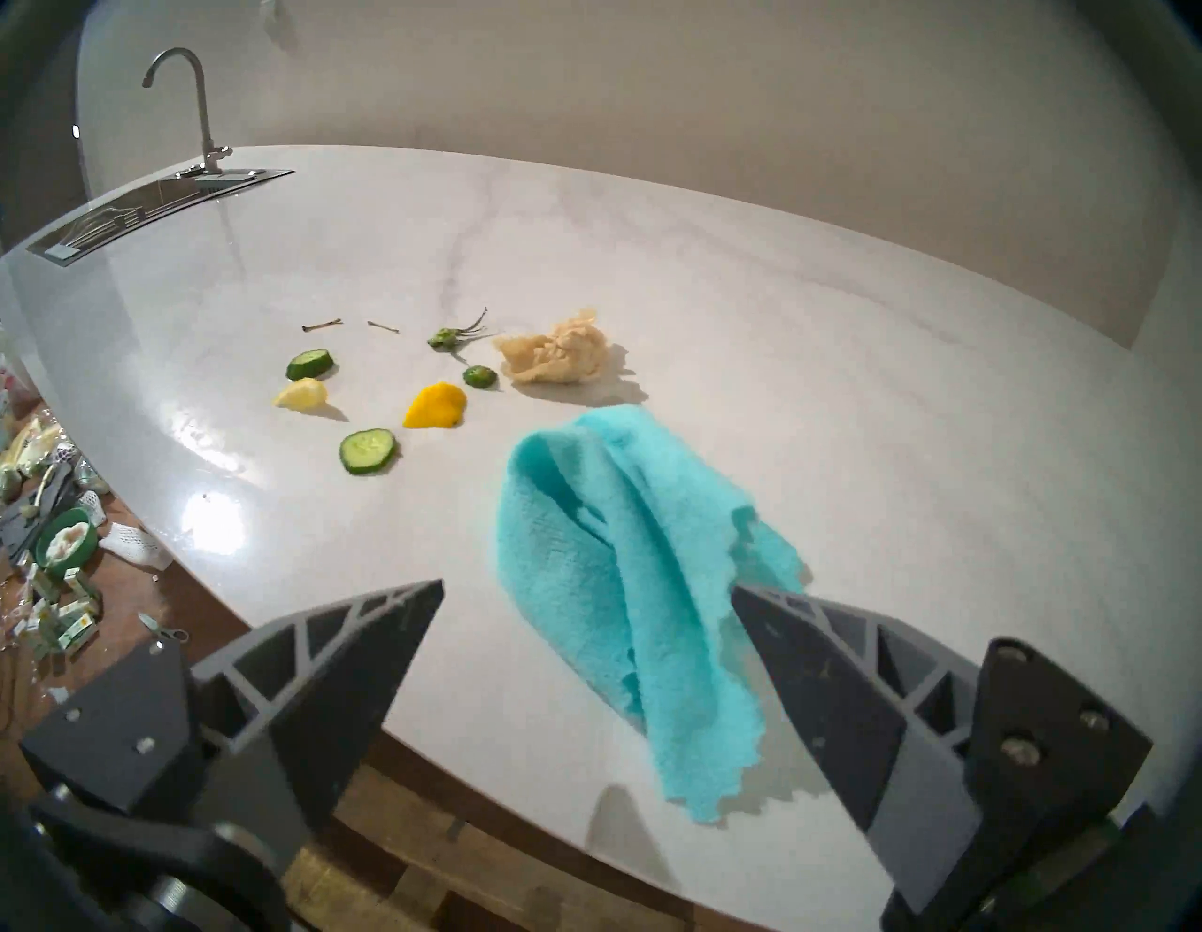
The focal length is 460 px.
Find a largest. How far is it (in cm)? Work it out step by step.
Location: (368, 451)
Edge pixels: (339, 456), (398, 447)
Span in pixels = sqrt((398 - 339)^2 + (456 - 447)^2) = 60 px
Actual span: about 2.9 cm
Depth = focal length * actual span / span in pixels = 460 * 2.9 / 60 = 22.2 cm
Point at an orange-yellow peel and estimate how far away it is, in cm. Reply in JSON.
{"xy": [435, 406], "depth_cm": 24.7}
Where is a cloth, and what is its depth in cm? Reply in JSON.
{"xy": [625, 558], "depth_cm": 15.8}
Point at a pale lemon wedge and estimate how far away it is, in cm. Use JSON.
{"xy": [303, 395], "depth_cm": 24.3}
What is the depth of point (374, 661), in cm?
8.0
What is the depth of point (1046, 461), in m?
0.28
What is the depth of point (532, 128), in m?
0.93
